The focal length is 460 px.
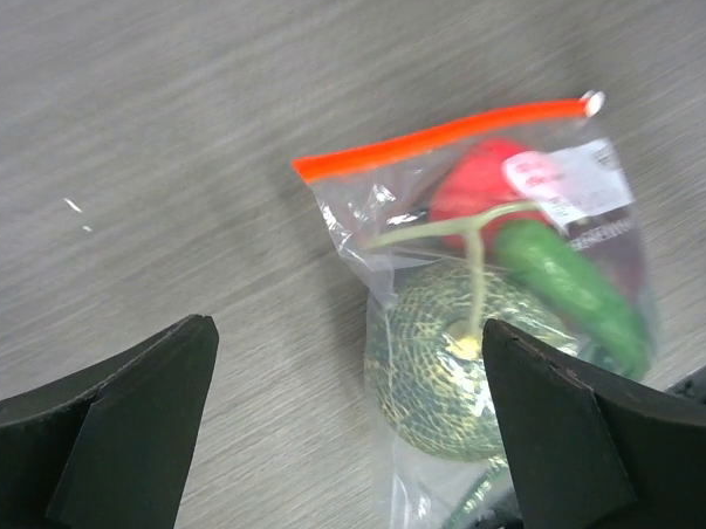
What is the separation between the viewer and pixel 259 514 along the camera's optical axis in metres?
0.33

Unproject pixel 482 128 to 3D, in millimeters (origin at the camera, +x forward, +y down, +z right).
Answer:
(289, -86, 82)

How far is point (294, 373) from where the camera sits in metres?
0.33

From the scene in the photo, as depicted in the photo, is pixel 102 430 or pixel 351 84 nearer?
pixel 102 430

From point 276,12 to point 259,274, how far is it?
0.18 meters

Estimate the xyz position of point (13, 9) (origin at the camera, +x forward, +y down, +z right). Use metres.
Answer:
(0.302, -0.166, -0.222)

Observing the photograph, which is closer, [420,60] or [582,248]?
[582,248]

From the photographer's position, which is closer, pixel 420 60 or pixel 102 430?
pixel 102 430

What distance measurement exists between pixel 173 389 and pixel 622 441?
0.323ft

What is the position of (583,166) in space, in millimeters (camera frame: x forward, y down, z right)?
(304, -65, 154)

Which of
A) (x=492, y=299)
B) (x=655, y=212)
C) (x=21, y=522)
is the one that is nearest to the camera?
(x=21, y=522)

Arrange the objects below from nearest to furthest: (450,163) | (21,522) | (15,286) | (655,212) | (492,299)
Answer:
(21,522), (492,299), (450,163), (15,286), (655,212)

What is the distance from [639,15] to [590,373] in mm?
388

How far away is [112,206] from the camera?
31.2cm

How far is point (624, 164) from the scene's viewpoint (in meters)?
0.36

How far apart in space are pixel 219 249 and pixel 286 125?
9.9cm

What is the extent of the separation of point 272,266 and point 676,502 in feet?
0.93

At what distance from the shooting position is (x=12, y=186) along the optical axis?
30.4 centimetres

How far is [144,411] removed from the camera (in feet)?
0.33

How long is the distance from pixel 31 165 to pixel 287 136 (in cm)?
17.1

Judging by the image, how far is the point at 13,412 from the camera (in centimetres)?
7.5

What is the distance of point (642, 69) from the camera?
360 millimetres

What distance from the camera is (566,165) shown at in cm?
29.6
